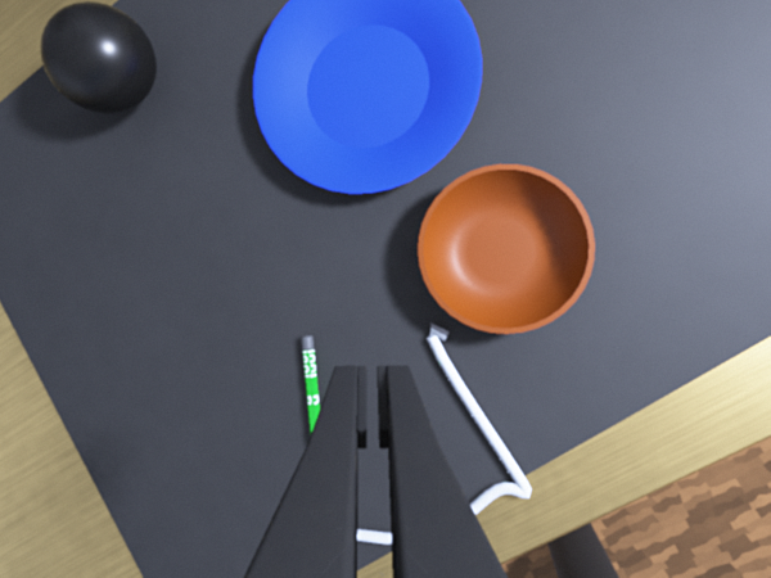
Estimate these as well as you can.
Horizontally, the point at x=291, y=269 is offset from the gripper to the left.
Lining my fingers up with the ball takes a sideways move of 16 centimeters left.
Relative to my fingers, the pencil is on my left.
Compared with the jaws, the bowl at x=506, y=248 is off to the right.
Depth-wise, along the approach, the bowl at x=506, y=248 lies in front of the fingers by 16 centimeters.
